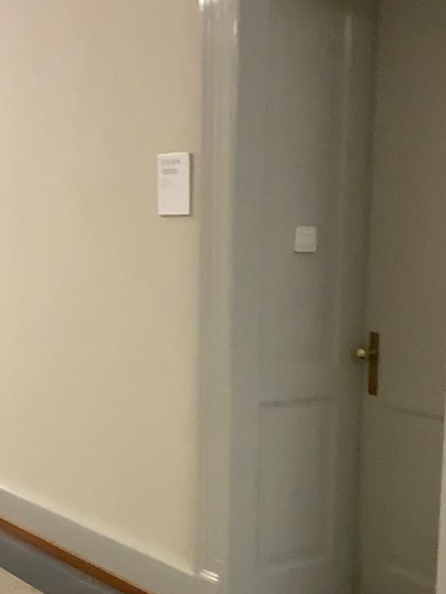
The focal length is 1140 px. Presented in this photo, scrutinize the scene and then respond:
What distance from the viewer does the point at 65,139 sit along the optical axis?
4.86 meters

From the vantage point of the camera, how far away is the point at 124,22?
176 inches

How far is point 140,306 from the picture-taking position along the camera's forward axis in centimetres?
442

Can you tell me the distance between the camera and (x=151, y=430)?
14.4 feet

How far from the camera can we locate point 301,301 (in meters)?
4.13

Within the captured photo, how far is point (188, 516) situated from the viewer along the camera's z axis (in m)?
4.10

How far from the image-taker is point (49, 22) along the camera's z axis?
4952 millimetres

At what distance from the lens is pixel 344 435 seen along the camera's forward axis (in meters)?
4.25

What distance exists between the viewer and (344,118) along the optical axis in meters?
4.18
